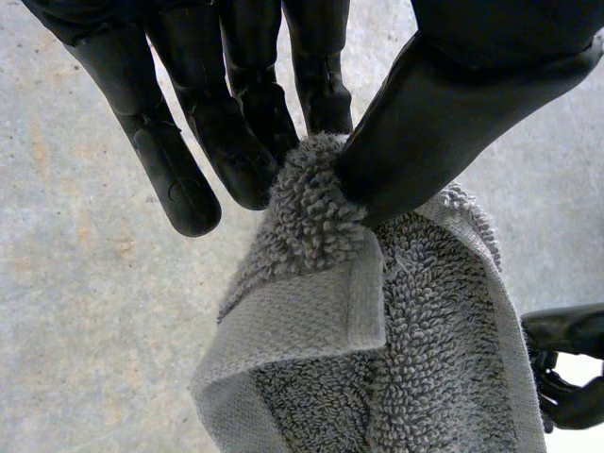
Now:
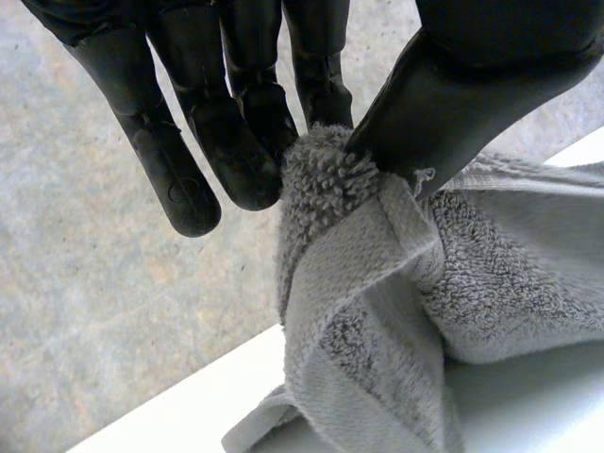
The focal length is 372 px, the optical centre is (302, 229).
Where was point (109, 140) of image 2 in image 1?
[105, 293]
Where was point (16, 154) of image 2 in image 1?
[27, 294]
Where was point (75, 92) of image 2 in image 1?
[91, 252]
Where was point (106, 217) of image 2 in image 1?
[81, 357]
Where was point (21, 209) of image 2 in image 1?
[12, 341]
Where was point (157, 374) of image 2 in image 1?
out of view
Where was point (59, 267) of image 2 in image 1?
[26, 397]
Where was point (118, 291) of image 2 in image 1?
[69, 426]
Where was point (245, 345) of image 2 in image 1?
out of view
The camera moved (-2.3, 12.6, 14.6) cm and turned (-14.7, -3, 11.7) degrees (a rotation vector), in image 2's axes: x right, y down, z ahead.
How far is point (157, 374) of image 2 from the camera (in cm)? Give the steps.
In image 1: out of view, so can't triangulate
Estimated depth: about 50.4 cm
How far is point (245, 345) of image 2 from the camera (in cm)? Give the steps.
In image 1: out of view, so can't triangulate
Estimated depth: about 53.4 cm
